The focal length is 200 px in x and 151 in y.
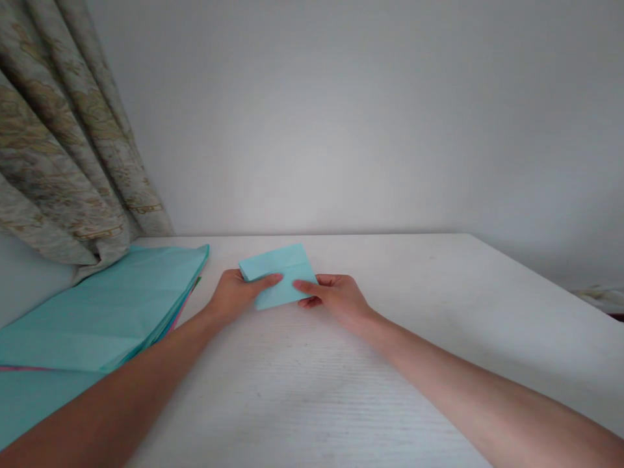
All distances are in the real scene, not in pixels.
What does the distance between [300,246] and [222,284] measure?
0.14 metres

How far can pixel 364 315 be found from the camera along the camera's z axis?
27.4cm

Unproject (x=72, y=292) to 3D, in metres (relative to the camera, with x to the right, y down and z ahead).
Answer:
(-0.425, 0.140, 0.300)

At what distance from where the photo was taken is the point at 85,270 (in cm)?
32.6

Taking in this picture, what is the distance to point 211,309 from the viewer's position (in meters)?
0.25

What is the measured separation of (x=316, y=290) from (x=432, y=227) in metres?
0.44

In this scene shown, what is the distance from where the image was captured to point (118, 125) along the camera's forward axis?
28.8cm

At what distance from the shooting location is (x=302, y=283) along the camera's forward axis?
316 mm

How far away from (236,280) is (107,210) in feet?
0.87

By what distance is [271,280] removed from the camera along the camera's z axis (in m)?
0.31

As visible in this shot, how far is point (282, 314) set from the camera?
31.8 centimetres

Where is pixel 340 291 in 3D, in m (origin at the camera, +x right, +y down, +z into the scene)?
(0.037, 0.104, 0.293)

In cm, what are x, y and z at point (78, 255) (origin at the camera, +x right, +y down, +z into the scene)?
(-39.5, 4.9, 28.5)

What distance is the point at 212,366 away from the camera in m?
0.25

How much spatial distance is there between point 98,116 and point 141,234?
1.218 feet

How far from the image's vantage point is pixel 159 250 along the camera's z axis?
1.411 ft
